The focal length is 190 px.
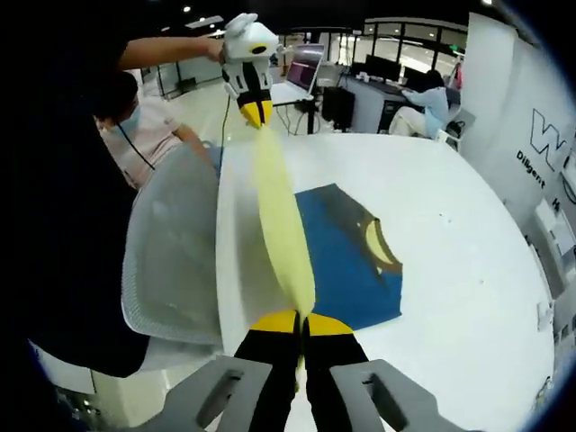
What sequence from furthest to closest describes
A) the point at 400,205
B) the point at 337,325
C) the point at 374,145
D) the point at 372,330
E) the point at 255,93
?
the point at 374,145, the point at 400,205, the point at 372,330, the point at 255,93, the point at 337,325

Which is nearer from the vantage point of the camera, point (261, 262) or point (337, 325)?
point (337, 325)

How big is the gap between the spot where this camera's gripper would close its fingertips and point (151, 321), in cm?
20.7

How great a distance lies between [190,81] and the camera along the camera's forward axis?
14.081 feet

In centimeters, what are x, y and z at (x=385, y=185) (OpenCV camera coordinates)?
(25.2, -11.5, 50.4)

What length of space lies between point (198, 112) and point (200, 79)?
2.836m

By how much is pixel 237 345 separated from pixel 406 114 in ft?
7.498

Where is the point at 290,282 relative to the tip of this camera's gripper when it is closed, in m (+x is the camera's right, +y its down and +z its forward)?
(-0.017, -0.016, 0.001)

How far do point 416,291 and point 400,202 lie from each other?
24.6 centimetres

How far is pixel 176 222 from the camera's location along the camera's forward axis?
1.062 ft

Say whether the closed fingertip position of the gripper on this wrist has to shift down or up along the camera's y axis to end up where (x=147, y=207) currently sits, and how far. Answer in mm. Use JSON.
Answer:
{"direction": "up", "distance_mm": 88}

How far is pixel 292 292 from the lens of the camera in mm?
125

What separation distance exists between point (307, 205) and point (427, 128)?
189.4cm

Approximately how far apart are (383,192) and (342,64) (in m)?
5.574

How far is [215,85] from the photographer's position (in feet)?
15.180

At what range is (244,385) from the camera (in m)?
0.044

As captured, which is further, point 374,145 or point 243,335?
point 374,145

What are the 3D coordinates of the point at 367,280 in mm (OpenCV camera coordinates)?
(129, 103, 331)

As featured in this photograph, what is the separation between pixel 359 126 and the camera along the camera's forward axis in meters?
2.213

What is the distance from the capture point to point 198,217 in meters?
0.391

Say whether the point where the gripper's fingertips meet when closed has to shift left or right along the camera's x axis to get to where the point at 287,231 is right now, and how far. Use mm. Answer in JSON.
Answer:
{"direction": "left", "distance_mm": 20}

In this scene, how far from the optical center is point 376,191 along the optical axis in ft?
1.598

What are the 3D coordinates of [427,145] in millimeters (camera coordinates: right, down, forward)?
(645, -400, 730)

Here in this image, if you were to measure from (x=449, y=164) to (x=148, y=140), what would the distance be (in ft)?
4.380

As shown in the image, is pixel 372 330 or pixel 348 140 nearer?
pixel 372 330

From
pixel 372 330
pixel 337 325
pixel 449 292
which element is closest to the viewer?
pixel 337 325

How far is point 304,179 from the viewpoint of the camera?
504mm
